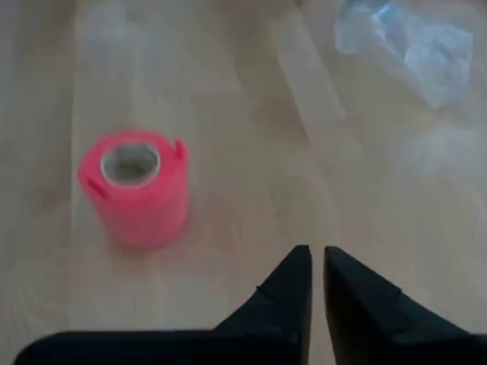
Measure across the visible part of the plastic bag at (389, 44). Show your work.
True size ≈ 15.6 cm
Opposite edges: (336, 22), (468, 77)
Apparent size = √((468 - 336)² + (77 - 22)²) = 143 px
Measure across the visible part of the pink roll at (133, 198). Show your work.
True size ≈ 6.7 cm
Opposite edges: (133, 129), (133, 244)
Apparent size = 244 - 129 = 115 px
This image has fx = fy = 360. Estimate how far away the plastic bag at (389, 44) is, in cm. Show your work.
Distance from the camera = focal length × true size / apparent size = 360 × 15.6 / 143 = 39.3 cm
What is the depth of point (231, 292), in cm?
21.4
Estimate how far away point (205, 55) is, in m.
0.321
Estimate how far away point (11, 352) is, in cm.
17.7
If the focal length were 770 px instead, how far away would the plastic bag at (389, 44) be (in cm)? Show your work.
Distance from the camera = focal length × true size / apparent size = 770 × 15.6 / 143 = 84.0 cm
